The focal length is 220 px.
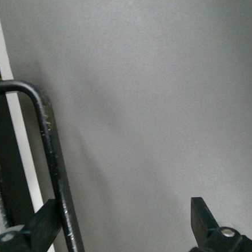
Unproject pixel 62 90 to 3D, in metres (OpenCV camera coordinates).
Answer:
(-0.079, -0.044, 0.285)

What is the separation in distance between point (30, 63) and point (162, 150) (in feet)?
0.654

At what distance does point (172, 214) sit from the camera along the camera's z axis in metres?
0.296

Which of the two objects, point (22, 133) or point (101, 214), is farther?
point (101, 214)

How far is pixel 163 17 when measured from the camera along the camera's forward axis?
270 millimetres

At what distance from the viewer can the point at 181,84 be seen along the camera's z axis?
27.8 centimetres

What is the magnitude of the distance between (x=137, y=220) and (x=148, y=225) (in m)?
0.016

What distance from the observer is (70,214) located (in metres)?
0.146

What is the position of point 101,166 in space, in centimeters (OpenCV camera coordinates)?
(-3.3, 5.3, 29.3)

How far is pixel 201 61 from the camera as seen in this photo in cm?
27.4

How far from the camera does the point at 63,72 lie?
0.282 m

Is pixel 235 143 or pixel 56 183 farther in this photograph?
pixel 235 143

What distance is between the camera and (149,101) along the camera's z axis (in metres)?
0.282

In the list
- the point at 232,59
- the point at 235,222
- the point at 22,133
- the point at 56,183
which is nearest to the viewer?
the point at 56,183

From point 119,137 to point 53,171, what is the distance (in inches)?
6.04

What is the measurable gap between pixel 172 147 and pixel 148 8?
0.577 feet

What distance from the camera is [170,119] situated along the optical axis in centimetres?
28.3

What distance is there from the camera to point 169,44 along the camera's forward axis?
0.274m

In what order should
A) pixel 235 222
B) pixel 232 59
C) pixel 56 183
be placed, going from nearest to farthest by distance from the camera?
1. pixel 56 183
2. pixel 232 59
3. pixel 235 222

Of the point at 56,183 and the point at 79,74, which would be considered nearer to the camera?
the point at 56,183

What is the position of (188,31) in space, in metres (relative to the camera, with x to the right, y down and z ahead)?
(0.078, -0.118, 0.271)

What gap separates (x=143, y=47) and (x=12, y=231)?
23.5 cm

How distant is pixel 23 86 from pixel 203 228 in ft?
0.435
